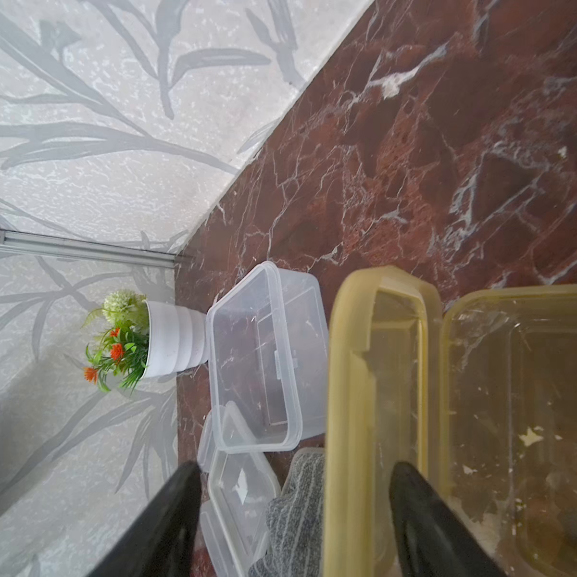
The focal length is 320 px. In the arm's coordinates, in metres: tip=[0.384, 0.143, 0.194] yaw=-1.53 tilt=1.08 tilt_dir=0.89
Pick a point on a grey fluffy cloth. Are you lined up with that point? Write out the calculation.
Grey fluffy cloth: pixel (295, 511)
Where the gripper would land if lowered vertically: (326, 466)
Error right in the picture: about -0.172 m
Error up in the picture: about -0.102 m
Picture right, in the arm's axes = (cos(yaw), sin(yaw)) = (cos(-1.53), sin(-1.53)) = (0.041, -0.999)
Picture up, in the arm's axes = (-sin(yaw), cos(yaw)) = (0.999, 0.041)
Move = error right * picture right + error up * picture up = -0.172 * (0.041, -0.999) + (-0.102) * (0.999, 0.041) = (-0.109, 0.168) m
Target = tip + move = (0.384, 0.143) + (-0.109, 0.168) = (0.275, 0.311) m
Distance to move = sqrt((-0.109)^2 + 0.168^2) = 0.200 m
Lined up (within 0.02 m)? 0.200 >= 0.02, so no
